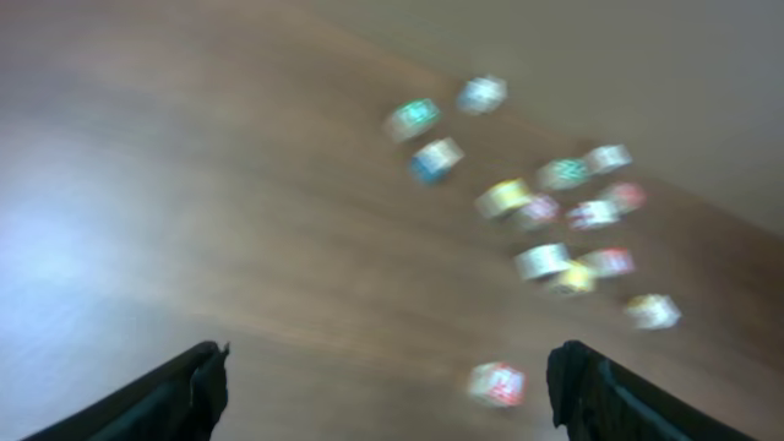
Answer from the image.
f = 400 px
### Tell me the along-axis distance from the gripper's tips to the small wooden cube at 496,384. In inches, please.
About 8.2 inches

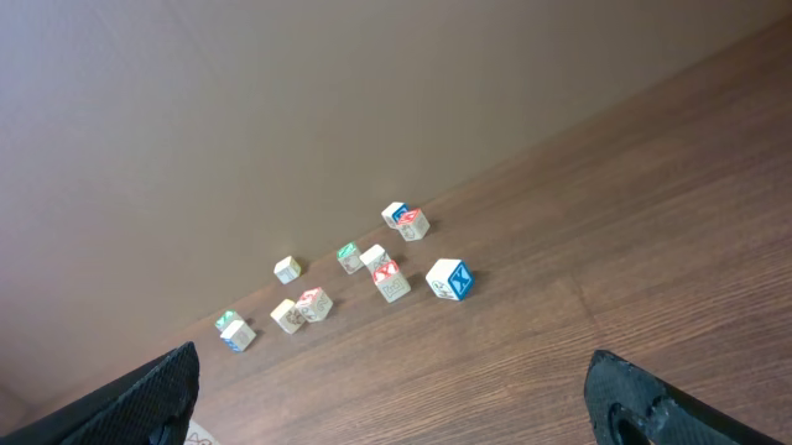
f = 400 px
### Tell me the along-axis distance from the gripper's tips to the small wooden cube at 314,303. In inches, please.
About 13.9 inches

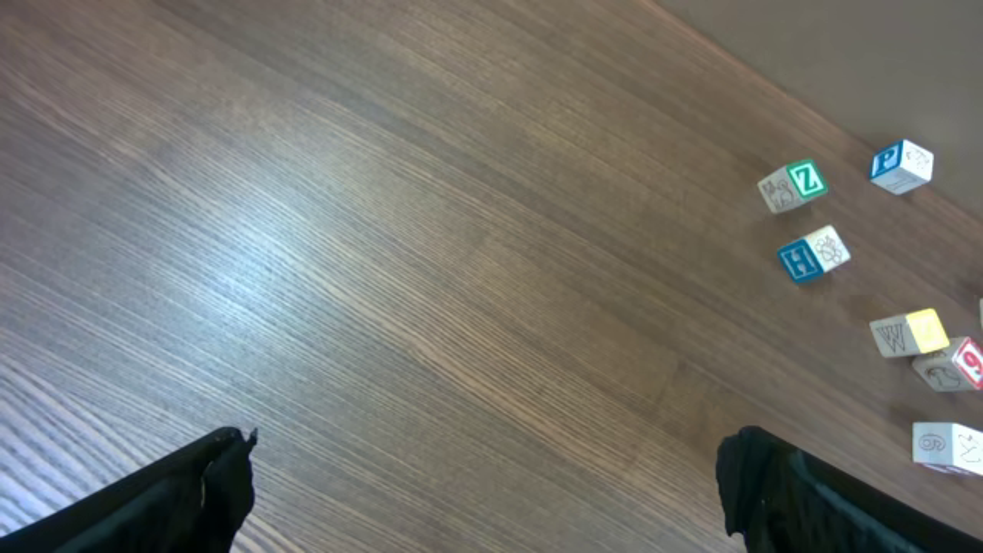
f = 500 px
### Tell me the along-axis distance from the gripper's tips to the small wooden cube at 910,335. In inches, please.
About 9.6 inches

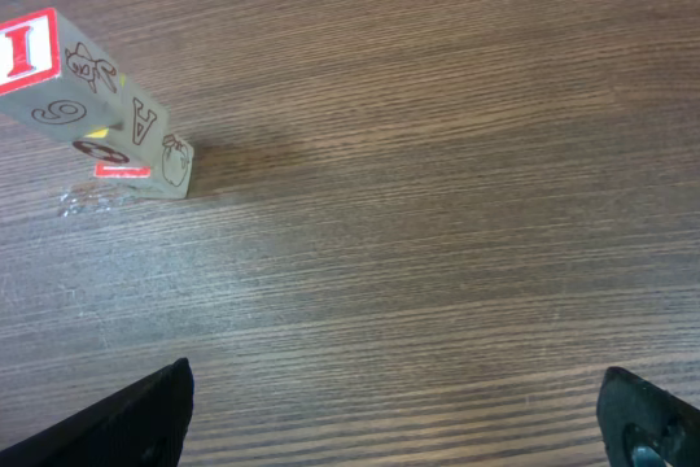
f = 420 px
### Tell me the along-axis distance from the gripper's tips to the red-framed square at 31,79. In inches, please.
About 3.0 inches

